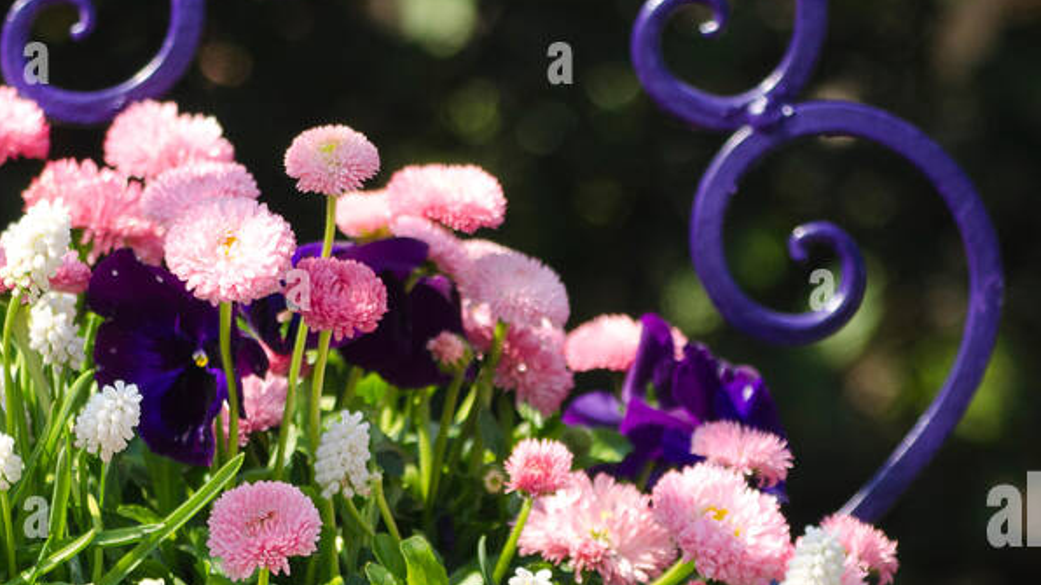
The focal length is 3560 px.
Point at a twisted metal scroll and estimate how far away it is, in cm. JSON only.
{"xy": [650, 25], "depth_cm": 116.6}
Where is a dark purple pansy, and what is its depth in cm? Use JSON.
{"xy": [163, 353], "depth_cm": 101.6}
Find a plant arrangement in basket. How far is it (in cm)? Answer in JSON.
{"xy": [311, 566], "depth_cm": 103.9}
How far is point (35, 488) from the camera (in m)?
1.014
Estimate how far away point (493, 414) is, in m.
1.144
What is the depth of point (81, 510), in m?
1.018
